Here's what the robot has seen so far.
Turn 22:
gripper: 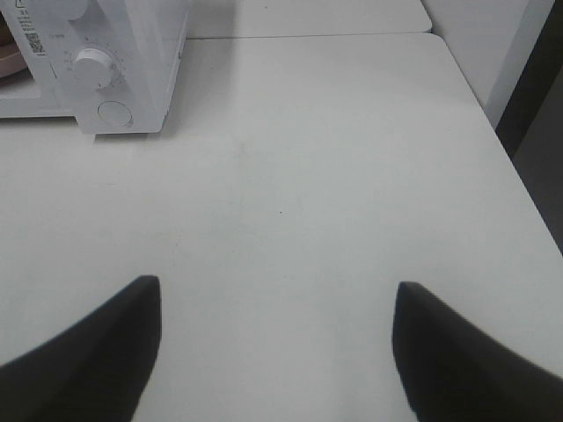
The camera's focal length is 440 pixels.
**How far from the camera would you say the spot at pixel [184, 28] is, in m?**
The camera is 0.640 metres from the spot at pixel [184, 28].

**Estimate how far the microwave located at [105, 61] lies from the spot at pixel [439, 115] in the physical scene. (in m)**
Around 0.384 metres.

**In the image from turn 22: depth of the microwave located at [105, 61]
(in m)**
I'd estimate 0.429 metres.

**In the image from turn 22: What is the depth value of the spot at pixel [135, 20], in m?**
Maybe 0.426 metres.

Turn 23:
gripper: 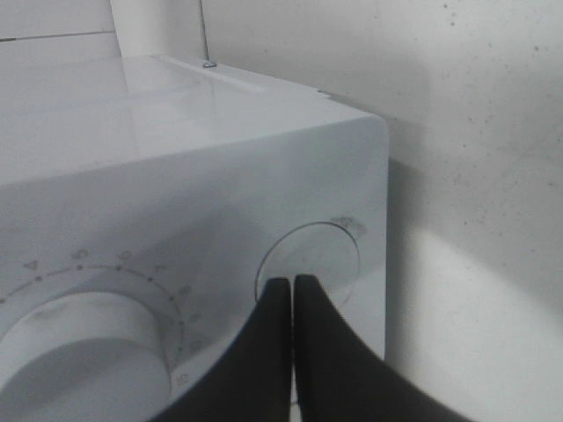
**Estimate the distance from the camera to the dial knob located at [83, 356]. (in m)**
It's 0.091 metres away.

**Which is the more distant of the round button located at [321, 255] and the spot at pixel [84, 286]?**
The round button located at [321, 255] is further.

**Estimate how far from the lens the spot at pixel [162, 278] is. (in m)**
The spot at pixel [162, 278] sits about 0.109 metres away.

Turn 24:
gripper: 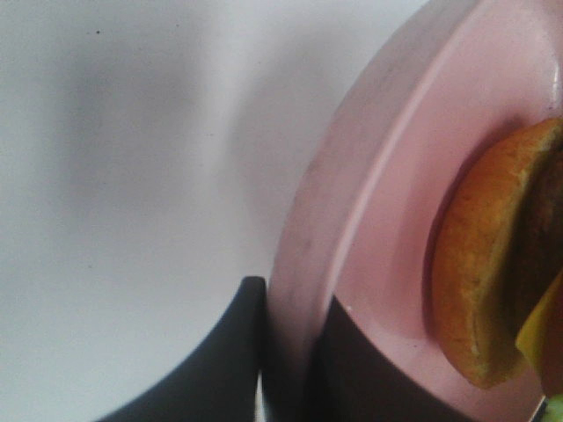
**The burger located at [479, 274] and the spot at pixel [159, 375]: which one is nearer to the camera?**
Looks like the burger located at [479, 274].

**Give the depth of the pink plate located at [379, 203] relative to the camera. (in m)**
Somewhere near 0.131 metres.

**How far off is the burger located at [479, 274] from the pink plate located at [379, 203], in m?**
They're about 0.040 metres apart.

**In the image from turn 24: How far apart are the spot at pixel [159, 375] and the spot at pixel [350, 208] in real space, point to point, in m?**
Looks like 0.135 metres.

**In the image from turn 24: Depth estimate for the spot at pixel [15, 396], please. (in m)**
Close to 0.145 metres.

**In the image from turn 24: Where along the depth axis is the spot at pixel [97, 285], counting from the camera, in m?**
Somewhere near 0.155 metres.

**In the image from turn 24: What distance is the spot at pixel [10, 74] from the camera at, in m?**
That's 0.130 metres.

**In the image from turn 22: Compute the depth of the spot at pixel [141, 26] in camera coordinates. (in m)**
0.441 metres.

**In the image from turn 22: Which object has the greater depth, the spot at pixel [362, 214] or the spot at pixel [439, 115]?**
The spot at pixel [439, 115] is more distant.

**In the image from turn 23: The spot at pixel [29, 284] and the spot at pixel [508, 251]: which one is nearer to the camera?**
Pretty sure it's the spot at pixel [29, 284].

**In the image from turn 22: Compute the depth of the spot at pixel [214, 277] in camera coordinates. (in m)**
Roughly 0.398 metres.

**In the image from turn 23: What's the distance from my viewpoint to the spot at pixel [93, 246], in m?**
Somewhere near 0.099 metres.

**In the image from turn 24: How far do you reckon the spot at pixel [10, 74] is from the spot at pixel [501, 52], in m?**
Around 0.148 metres.

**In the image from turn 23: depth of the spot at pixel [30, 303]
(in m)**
About 0.097 metres from the camera.

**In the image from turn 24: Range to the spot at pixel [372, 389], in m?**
Looks like 0.069 metres.

